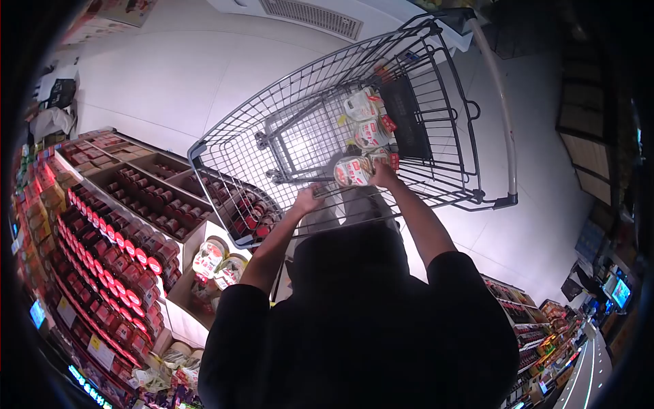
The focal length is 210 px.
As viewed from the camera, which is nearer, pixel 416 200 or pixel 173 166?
pixel 416 200

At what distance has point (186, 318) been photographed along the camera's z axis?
21.49 inches

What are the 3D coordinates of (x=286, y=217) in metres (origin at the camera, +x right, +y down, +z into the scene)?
(-0.123, 0.014, 0.558)

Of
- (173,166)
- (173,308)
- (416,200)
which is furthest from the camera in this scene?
(173,166)

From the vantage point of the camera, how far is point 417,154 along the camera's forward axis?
598 millimetres

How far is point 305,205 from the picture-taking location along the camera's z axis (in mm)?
611

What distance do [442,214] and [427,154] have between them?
1.368m

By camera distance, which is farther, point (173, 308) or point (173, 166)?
point (173, 166)

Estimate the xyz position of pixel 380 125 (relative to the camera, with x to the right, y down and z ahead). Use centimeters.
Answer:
(16.4, -29.5, 65.9)

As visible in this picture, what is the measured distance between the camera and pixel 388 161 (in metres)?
0.710

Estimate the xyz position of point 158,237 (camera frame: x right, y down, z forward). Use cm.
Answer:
(-61.6, 8.7, 55.6)

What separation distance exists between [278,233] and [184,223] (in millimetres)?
602

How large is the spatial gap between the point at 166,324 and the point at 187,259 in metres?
0.309

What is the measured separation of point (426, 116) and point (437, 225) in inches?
12.23

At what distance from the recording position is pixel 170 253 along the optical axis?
0.549 m

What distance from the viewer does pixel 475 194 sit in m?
0.458

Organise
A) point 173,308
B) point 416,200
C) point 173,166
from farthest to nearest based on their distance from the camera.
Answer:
point 173,166, point 173,308, point 416,200

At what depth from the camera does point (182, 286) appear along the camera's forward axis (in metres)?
0.631

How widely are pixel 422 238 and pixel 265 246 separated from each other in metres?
0.346

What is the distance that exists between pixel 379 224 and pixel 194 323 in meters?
0.714

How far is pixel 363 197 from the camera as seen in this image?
2.378 ft

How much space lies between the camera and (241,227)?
0.699m
